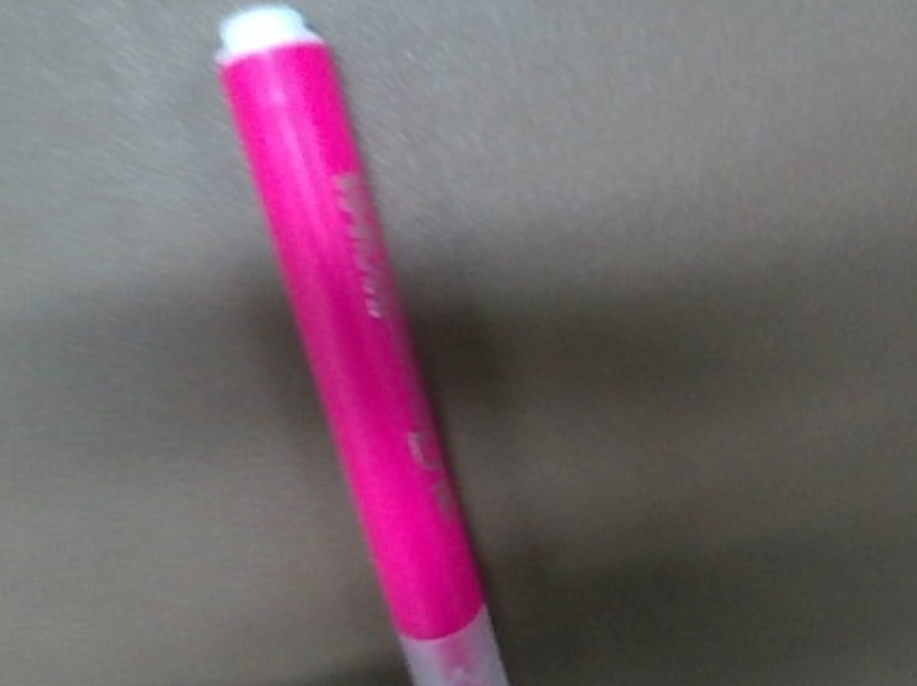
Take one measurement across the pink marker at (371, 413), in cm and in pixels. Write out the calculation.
True size ≈ 1.5 cm
Edges: (329, 427), (423, 398)
Apparent size = √((423 - 329)² + (427 - 398)²) = 98 px
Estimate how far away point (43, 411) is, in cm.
14.4
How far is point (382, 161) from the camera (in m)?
0.141
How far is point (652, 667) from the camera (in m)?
0.167
